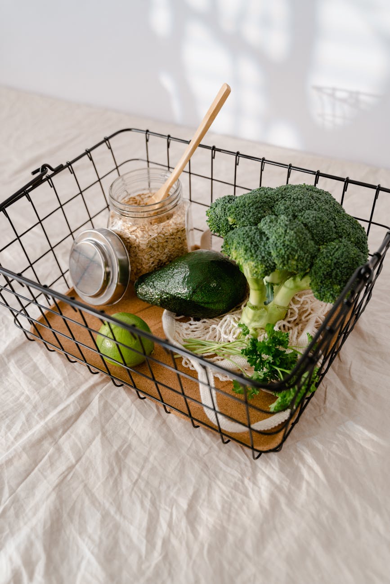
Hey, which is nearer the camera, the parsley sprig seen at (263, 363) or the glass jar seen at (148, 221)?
parsley sprig
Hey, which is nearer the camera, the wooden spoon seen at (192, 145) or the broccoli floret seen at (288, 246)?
broccoli floret
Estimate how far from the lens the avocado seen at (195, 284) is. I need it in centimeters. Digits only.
69.4
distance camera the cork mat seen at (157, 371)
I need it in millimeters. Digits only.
683
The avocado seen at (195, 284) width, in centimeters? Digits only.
6.8
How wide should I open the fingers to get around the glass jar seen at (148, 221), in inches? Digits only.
3.6
